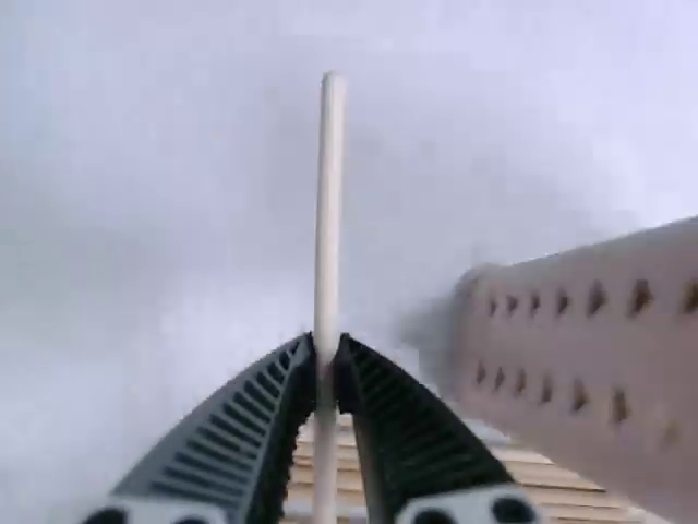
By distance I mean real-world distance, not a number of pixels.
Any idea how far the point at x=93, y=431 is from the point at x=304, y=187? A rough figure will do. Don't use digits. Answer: one hundred thirty-seven millimetres
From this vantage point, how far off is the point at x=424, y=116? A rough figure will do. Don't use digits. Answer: two hundred forty-four millimetres
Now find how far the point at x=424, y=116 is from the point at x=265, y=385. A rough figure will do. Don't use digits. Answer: one hundred seventy-six millimetres
